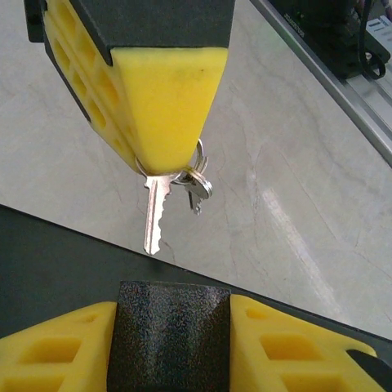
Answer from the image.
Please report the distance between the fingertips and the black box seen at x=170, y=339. Approximately 11 mm
